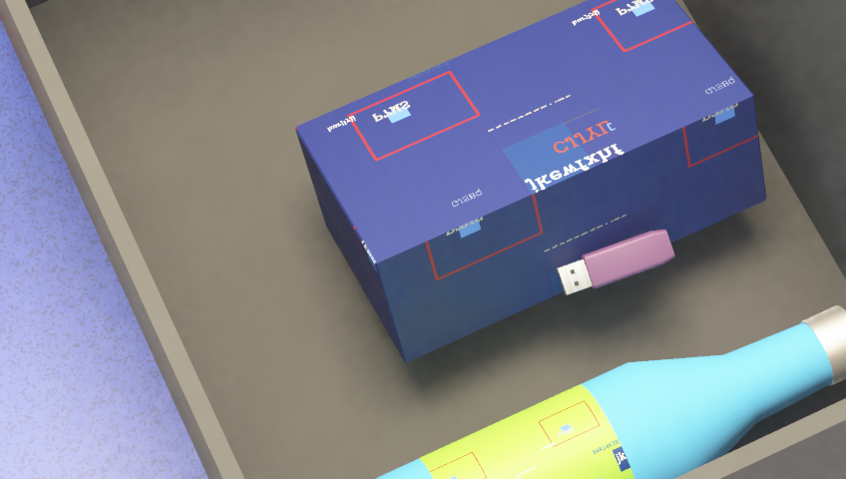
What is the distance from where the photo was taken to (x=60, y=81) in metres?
0.852

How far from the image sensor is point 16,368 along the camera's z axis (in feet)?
3.424

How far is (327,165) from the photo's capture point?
99.8 centimetres

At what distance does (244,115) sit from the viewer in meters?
1.085

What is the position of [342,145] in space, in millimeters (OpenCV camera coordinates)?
(-34, -40, 1004)

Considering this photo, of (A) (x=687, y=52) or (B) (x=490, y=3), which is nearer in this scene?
(A) (x=687, y=52)

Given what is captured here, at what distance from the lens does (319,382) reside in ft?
3.394

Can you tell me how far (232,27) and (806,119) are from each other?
0.905 feet

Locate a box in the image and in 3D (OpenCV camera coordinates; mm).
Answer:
(531, 164), at (45, -31, 975)

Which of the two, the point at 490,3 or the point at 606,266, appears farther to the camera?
the point at 490,3

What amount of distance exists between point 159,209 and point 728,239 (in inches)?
10.17

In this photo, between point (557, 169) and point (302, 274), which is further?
point (302, 274)

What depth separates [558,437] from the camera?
37.80 inches

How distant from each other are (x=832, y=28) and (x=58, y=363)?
371mm

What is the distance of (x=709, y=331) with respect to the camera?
1.039 meters

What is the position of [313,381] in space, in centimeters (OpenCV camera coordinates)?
(-4.8, 6.3, 103.5)

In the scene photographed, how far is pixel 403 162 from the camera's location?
990 mm

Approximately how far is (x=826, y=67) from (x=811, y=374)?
0.131 metres
